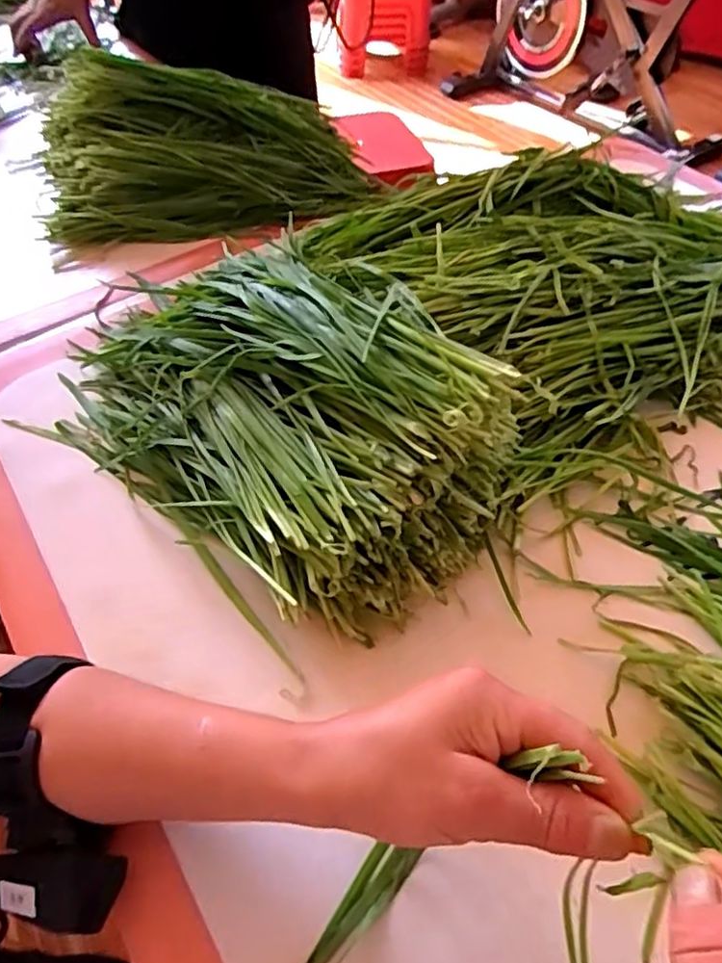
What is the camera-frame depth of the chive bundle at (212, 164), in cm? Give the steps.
Edge pixels: (44, 222), (383, 188)
True span across the line of sight ≈ 34.6 cm
Span in pixels = √((383 − 44)² + (222 − 188)²) = 341 px
Focal length ≈ 670 px
Distance from the camera = focal length × true span ÷ span in pixels = 670 × 34.6 ÷ 341 = 68.0 cm
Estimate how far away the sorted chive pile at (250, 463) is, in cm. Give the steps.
Edge pixels: (154, 296), (465, 569)
True span across the line of sight ≈ 27.7 cm
Span in pixels = √((465 − 154)² + (569 − 296)²) = 414 px
Distance from the camera = focal length × true span ÷ span in pixels = 670 × 27.7 ÷ 414 = 44.8 cm
